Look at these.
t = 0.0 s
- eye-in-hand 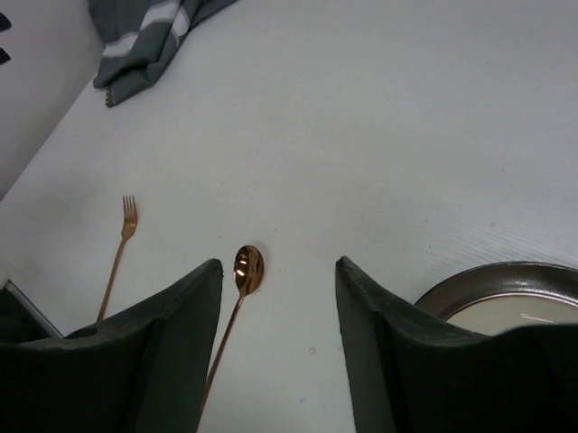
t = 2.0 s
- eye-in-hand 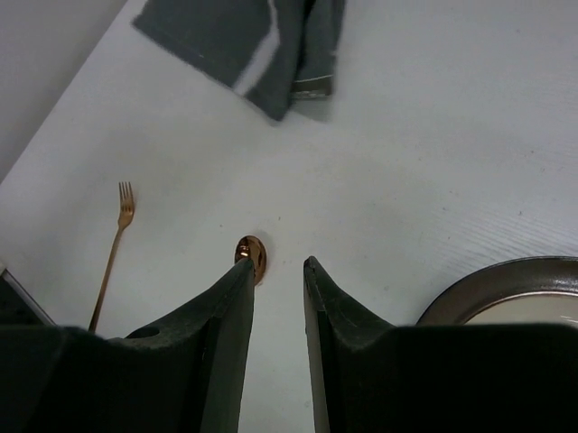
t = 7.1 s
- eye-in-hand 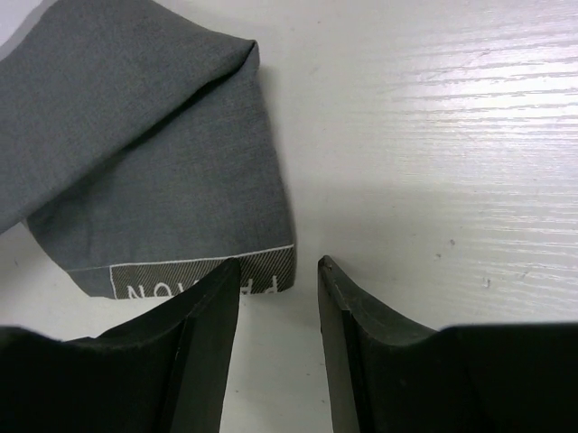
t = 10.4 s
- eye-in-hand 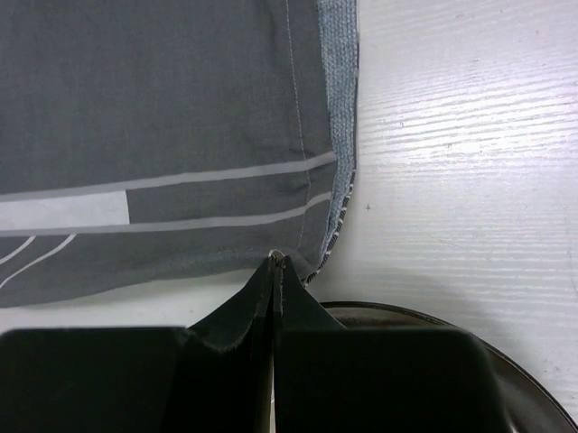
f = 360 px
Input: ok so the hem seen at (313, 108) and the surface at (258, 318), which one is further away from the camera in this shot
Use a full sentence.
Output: As for the hem seen at (313, 108) and the surface at (258, 318), the farther away is the hem seen at (313, 108).
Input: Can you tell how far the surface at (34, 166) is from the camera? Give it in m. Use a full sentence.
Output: The picture puts the surface at (34, 166) at a depth of 0.279 m.
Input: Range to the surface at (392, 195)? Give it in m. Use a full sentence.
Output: Along the camera's viewing axis, the surface at (392, 195) is 0.205 m out.
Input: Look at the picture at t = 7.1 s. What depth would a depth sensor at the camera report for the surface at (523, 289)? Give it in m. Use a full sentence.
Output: From the lens, the surface at (523, 289) is about 0.119 m away.
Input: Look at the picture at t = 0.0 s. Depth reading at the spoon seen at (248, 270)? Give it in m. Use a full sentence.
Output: From the look of it, the spoon seen at (248, 270) is 0.382 m from the camera.
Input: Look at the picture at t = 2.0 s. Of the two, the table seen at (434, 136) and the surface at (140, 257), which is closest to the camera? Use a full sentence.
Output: Comparing how far the table seen at (434, 136) and the surface at (140, 257) are from the camera, the nearer is the table seen at (434, 136).
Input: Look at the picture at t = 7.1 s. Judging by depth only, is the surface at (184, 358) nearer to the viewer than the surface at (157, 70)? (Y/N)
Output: Y.
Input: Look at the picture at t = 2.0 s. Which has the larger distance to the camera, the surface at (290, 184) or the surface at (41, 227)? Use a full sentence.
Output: Between the surface at (290, 184) and the surface at (41, 227), the greater distance from the camera belongs to the surface at (41, 227).
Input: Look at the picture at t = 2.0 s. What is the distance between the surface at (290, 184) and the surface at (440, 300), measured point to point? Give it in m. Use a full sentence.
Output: distance from the surface at (290, 184) to the surface at (440, 300) is roughly 0.191 m
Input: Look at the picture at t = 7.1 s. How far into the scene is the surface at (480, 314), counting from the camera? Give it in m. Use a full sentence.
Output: The distance from the camera to the surface at (480, 314) comes out to 0.125 m.
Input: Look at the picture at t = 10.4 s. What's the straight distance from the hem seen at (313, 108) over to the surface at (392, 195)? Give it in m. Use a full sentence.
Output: The distance from the hem seen at (313, 108) to the surface at (392, 195) is 0.068 m.
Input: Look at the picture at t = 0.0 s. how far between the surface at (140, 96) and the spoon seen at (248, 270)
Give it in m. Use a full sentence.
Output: The vector from the surface at (140, 96) to the spoon seen at (248, 270) has a length of 0.397 m.
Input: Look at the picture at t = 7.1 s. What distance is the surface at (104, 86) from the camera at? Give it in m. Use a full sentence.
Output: The surface at (104, 86) sits 0.149 m from the camera.
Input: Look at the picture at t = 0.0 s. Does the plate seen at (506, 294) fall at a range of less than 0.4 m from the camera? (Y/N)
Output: Y.
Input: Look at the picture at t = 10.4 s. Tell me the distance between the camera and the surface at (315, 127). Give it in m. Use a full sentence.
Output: Along the camera's viewing axis, the surface at (315, 127) is 0.207 m out.
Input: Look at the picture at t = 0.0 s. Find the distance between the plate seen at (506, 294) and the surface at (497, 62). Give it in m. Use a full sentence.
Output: The surface at (497, 62) lies at a distance from the plate seen at (506, 294) of about 0.254 m.
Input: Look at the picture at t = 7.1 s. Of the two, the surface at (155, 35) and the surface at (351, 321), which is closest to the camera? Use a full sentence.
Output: From the camera's viewpoint, the closer of the surface at (155, 35) and the surface at (351, 321) is the surface at (351, 321).
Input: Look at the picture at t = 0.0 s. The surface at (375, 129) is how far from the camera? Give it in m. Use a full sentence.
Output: The depth of the surface at (375, 129) is 0.409 m.
